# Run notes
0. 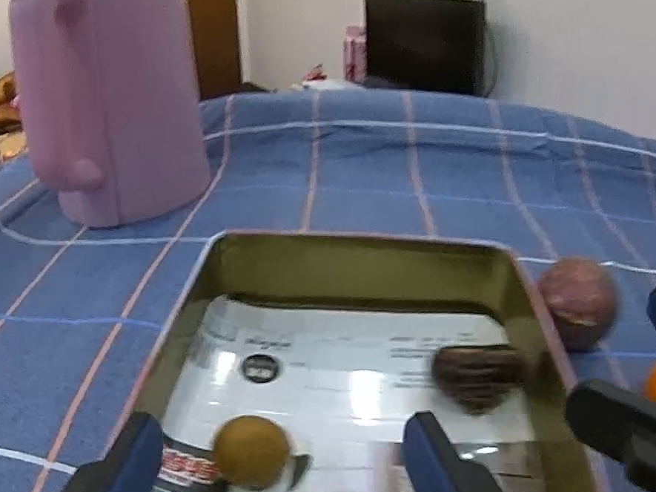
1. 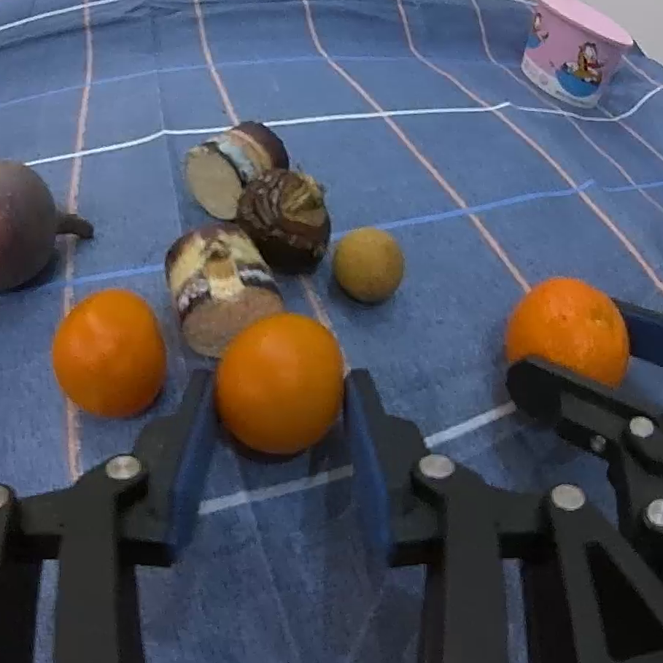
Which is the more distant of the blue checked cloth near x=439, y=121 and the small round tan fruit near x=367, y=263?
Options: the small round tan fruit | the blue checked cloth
the blue checked cloth
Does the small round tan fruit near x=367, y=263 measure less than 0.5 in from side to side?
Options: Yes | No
No
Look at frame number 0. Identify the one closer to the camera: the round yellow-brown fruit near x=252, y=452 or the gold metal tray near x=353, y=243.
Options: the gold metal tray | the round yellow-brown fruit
the round yellow-brown fruit
